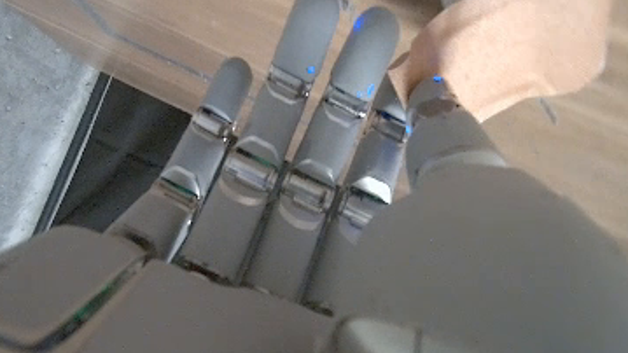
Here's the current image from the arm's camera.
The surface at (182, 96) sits five hundred sixty-one millimetres from the camera.
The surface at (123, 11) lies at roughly three hundred forty-two millimetres from the camera.
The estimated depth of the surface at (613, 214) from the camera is two hundred seventy-nine millimetres.
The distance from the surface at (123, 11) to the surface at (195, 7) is one hundred thirteen millimetres.
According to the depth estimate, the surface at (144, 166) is six hundred ninety-seven millimetres from the camera.
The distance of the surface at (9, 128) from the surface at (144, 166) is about two hundred seven millimetres.
